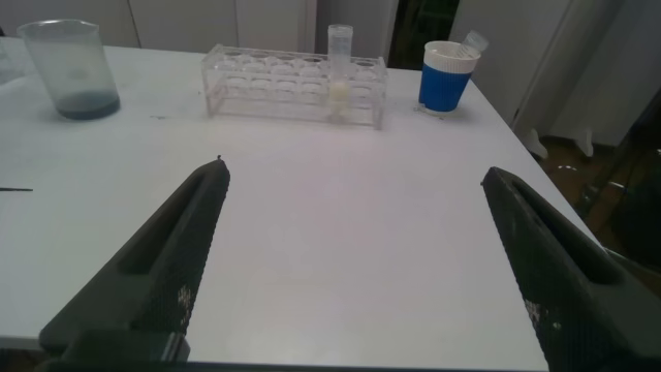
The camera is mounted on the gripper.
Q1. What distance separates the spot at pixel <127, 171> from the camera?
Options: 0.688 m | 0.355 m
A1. 0.355 m

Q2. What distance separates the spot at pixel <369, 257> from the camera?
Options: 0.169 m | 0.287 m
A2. 0.287 m

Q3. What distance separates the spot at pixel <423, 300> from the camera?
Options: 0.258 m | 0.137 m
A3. 0.258 m

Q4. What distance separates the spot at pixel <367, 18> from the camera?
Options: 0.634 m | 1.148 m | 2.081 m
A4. 1.148 m

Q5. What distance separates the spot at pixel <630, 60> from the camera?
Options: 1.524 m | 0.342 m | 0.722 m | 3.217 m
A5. 1.524 m

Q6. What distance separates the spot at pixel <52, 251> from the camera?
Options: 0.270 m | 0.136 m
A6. 0.270 m

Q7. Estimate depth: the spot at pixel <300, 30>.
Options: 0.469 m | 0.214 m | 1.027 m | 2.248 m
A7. 1.027 m

